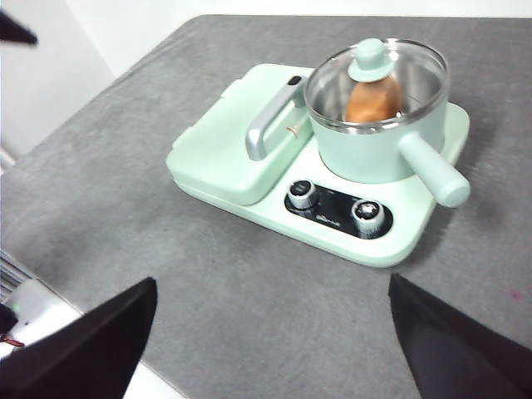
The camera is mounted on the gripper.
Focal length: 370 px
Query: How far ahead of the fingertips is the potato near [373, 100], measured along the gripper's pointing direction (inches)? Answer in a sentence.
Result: The approach depth from the fingertips to the potato near [373, 100] is about 12.7 in.
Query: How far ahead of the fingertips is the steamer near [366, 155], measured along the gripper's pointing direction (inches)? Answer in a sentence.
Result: The approach depth from the fingertips to the steamer near [366, 155] is about 11.6 in.
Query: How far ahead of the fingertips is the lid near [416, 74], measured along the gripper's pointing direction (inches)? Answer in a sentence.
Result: The approach depth from the fingertips to the lid near [416, 74] is about 14.0 in.
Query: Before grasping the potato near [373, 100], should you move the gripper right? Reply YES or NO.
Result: YES
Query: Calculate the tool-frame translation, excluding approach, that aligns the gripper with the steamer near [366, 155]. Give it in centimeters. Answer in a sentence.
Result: Aligning the claw with the steamer near [366, 155] in gripper coordinates takes 10.2 cm to the right and 3.2 cm down.
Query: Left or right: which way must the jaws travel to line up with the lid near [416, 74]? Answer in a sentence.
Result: Relative to my fingers, the lid near [416, 74] is on my right.
